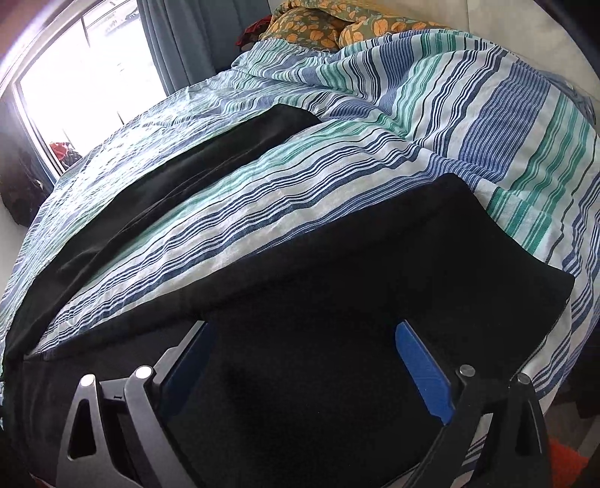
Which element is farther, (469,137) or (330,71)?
(330,71)

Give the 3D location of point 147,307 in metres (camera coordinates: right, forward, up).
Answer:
(-0.118, 0.144, -0.037)

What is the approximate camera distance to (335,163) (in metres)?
0.189

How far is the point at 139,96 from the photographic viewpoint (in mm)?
1464

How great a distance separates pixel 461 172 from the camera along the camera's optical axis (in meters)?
0.146

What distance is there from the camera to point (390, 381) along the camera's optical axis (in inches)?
3.76

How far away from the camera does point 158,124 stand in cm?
65.1

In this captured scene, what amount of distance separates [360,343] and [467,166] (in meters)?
0.181

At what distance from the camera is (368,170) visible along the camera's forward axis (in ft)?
0.579

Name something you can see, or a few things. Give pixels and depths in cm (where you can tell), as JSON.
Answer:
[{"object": "window", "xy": [82, 75]}, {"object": "pants", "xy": [337, 300], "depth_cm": 12.6}, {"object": "orange-patterned pillow", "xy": [337, 26]}]

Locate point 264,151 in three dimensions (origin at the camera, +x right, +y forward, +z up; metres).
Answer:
(-0.048, 0.260, 0.131)

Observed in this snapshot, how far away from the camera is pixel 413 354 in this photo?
0.286 ft

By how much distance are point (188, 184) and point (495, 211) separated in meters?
0.318

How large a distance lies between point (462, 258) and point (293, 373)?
117 mm

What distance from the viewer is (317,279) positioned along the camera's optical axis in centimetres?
13.5

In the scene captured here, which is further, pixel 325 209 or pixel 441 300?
pixel 325 209

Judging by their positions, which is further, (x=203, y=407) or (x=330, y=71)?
(x=330, y=71)

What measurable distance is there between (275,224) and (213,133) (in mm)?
311
